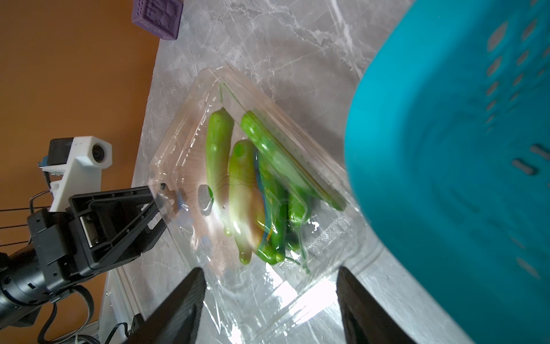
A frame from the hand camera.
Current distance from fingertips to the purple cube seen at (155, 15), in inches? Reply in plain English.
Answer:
The gap between the jaw tips and the purple cube seen at (155, 15) is about 15.6 inches.
